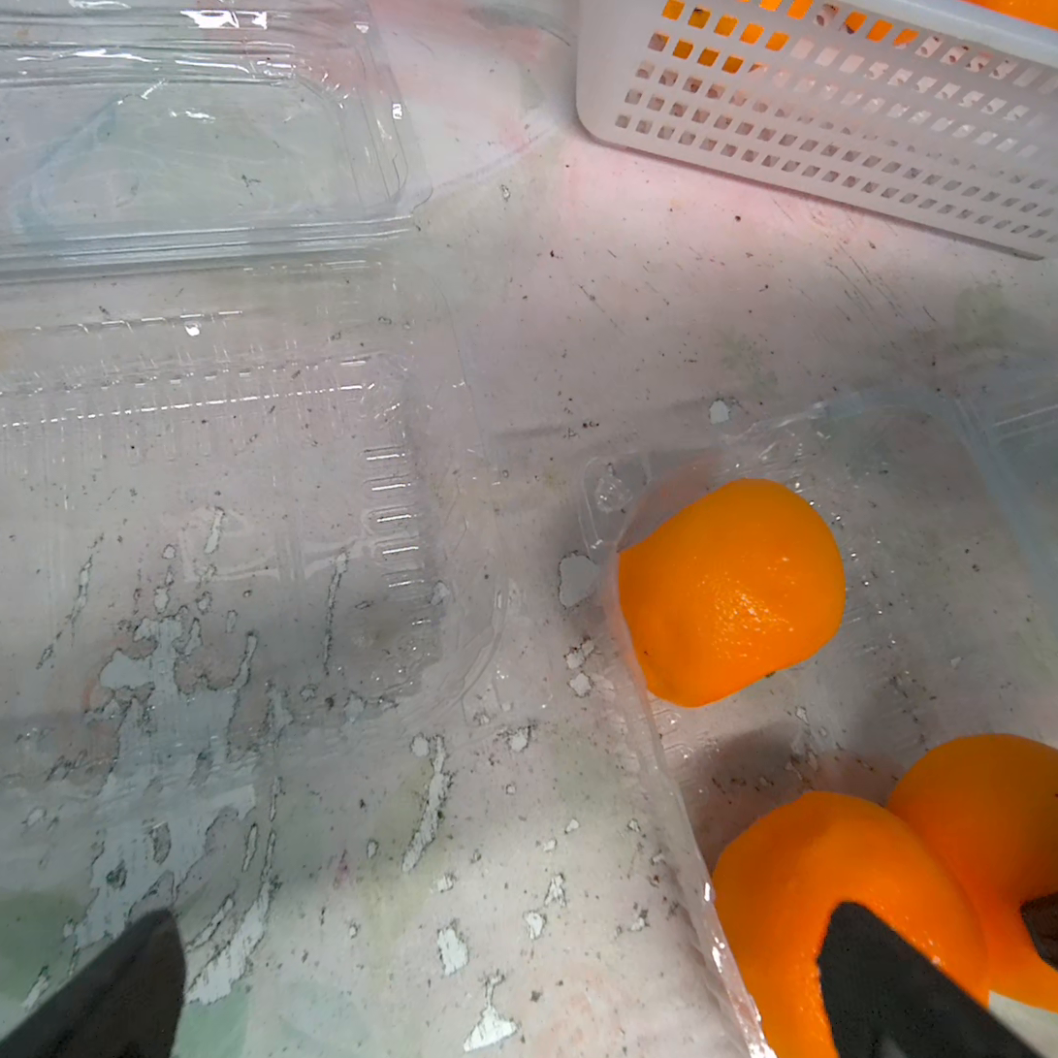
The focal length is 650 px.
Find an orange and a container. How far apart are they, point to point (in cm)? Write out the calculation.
Orange: pixel (733, 583), depth ≈ 18.9 cm
Container: pixel (1005, 627), depth ≈ 27.9 cm
Gap in the image plane ≈ 15.0 cm
Depth gap = 27.9 - 18.9 = 9.0 cm
Total distance = sqrt(gap in the image plane^2 + depth gap^2) = sqrt(15.0^2 + 9.0^2) = 17.5 cm
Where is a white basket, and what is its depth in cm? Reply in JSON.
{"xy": [772, 65], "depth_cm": 26.6}
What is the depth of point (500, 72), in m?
0.32
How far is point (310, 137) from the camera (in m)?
0.29
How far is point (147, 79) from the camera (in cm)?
28.1
